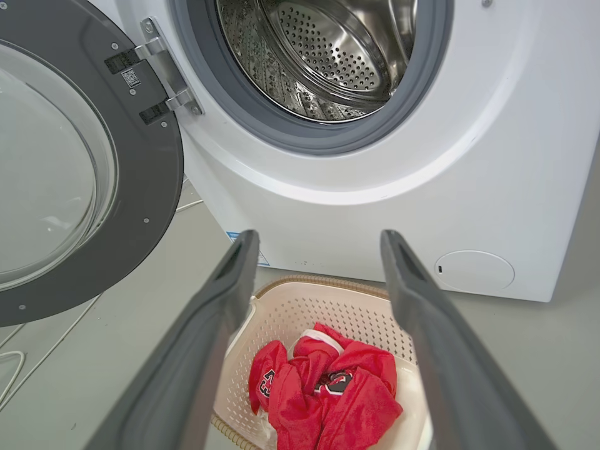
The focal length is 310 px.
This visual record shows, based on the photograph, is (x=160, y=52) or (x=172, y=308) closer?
(x=160, y=52)

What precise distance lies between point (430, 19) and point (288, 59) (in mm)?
538

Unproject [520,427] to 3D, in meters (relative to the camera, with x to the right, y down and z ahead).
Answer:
(0.038, 0.035, 0.050)

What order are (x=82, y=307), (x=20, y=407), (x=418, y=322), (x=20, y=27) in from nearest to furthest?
(x=418, y=322)
(x=20, y=27)
(x=20, y=407)
(x=82, y=307)

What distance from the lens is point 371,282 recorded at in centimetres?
61.8

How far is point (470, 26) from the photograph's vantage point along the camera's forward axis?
277 millimetres

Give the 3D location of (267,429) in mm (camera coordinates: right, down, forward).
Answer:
(-50, 312, 469)

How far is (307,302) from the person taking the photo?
53.9cm

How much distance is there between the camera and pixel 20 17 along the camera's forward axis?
0.333 m

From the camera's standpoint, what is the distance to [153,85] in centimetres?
43.3

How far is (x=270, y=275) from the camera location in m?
0.744

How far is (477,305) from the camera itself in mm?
528

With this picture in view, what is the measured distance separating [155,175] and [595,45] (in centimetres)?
53.3

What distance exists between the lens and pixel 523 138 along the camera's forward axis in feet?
1.012

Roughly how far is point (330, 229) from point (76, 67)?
414 mm

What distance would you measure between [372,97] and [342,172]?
36.8 cm

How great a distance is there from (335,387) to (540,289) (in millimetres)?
343

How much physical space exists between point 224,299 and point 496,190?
15.21 inches

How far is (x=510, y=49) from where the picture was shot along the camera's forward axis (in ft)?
0.892

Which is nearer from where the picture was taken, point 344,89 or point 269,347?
point 269,347

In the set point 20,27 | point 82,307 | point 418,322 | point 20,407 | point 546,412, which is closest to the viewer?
point 418,322

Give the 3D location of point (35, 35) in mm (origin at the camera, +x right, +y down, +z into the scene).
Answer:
(-302, -217, 346)

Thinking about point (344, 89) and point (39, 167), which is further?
point (344, 89)
